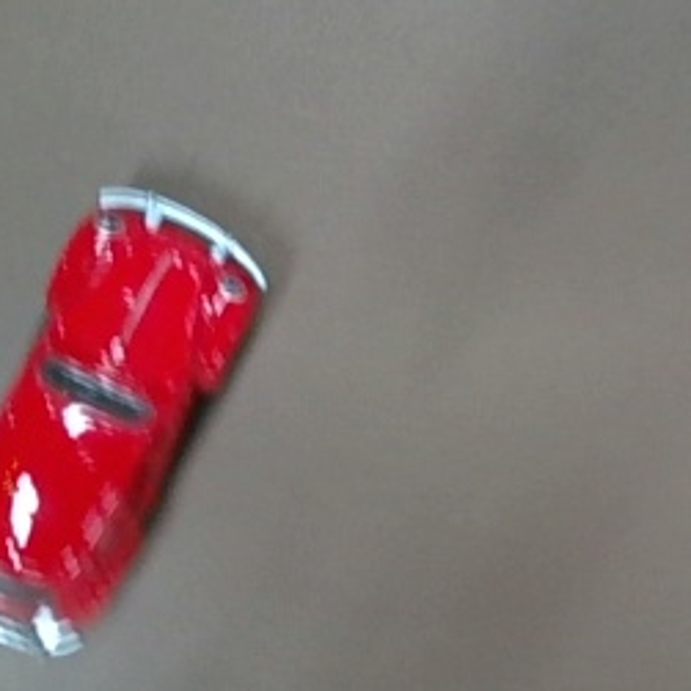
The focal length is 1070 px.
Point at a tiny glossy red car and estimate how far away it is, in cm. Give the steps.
Pixel: (155, 295)
Edge pixels: (13, 385), (170, 464)
Apparent size = sqrt((170 - 13)^2 + (464 - 385)^2) = 176 px
True size ≈ 4.0 cm
Distance = focal length * true size / apparent size = 1070 * 4.0 / 176 = 24.3 cm
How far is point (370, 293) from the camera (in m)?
0.267
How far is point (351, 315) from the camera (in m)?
0.268
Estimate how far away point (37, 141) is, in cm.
25.3
